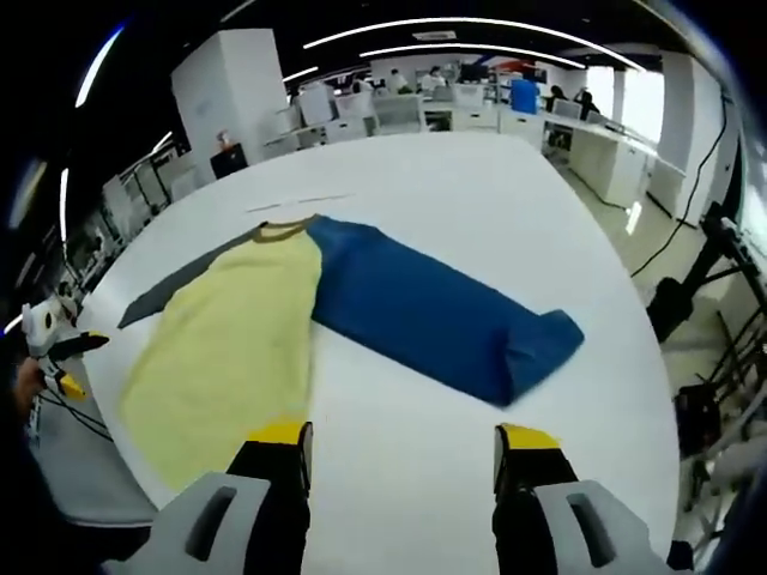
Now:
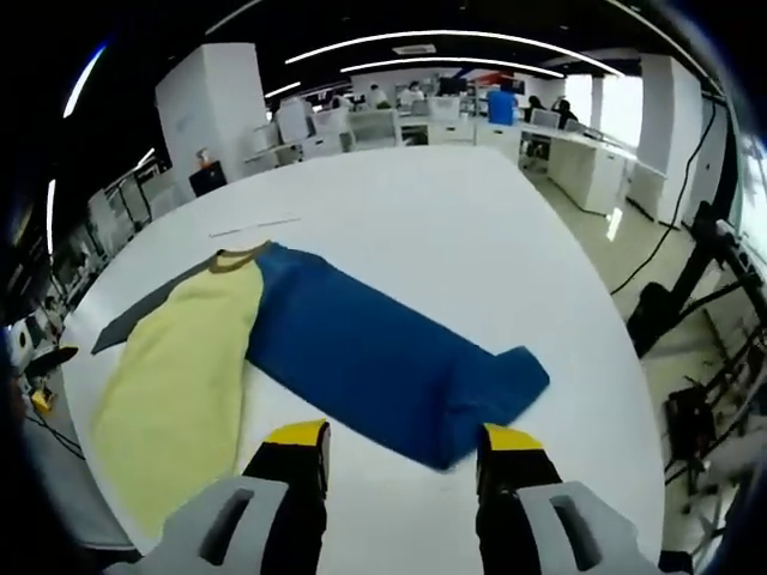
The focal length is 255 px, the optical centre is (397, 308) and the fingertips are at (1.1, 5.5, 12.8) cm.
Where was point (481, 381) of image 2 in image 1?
[528, 335]
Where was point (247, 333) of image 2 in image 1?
[313, 295]
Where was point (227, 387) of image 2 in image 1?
[292, 345]
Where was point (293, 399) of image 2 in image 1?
[363, 351]
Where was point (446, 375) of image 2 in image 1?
[500, 329]
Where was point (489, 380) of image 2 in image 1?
[535, 334]
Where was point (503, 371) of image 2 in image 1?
[546, 328]
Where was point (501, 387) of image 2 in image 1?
[545, 340]
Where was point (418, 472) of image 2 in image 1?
[482, 409]
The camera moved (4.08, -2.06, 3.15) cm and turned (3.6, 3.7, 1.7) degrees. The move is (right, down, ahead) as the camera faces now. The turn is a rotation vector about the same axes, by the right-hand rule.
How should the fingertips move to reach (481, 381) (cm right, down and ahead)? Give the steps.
In image 1: (528, 335)
Lens distortion: too large to triangulate
Depth ≈ 16.9 cm
Right of the camera ≈ 5.9 cm
Down from the camera ≈ 5.2 cm
Offset = (right, down, depth) - fingertips = (5.9, 5.2, 16.9) - (1.1, 5.5, 12.8) = (4.8, -0.3, 4.1) cm
Would the fingertips close on that exact spot? no
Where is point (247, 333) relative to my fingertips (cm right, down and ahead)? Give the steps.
In image 1: (313, 295)
Lens distortion: too large to triangulate
Depth ≈ 21.2 cm
Right of the camera ≈ -14.3 cm
Down from the camera ≈ 2.4 cm
Offset = (right, down, depth) - fingertips = (-14.3, 2.4, 21.2) - (1.1, 5.5, 12.8) = (-15.4, -3.1, 8.4) cm
Would the fingertips close on that exact spot? no
